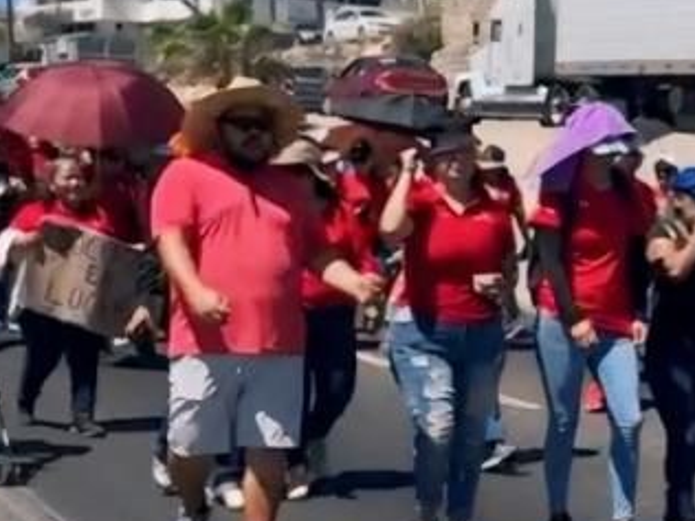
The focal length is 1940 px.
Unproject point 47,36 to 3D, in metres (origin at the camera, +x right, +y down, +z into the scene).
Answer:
(-8.97, -6.78, 59.75)

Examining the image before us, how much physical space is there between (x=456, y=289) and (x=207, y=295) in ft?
3.47

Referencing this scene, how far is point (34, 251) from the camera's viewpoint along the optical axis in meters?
9.76

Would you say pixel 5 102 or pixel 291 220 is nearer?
pixel 291 220

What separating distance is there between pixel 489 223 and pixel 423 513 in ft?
3.74

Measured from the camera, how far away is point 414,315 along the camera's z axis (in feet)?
23.6

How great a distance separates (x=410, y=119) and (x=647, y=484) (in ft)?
6.97

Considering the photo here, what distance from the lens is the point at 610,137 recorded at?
23.7 ft

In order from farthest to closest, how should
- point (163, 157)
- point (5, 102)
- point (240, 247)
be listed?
point (163, 157)
point (5, 102)
point (240, 247)

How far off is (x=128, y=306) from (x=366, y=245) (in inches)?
50.3

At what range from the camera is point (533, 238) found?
7636 millimetres

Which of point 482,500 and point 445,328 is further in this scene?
point 482,500

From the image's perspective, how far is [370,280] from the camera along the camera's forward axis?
7413 millimetres

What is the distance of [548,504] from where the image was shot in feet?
25.9

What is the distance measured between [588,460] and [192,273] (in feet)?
12.4

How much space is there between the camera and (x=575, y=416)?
7393mm

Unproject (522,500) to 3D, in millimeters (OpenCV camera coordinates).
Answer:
(785, 1075, 8708)

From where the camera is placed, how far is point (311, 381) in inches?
346

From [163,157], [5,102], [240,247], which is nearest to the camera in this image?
[240,247]

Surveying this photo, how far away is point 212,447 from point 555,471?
4.93ft

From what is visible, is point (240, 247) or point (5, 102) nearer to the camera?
point (240, 247)

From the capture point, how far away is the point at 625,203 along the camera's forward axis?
24.4ft

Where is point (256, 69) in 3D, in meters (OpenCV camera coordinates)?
(-0.55, -1.16, 11.88)
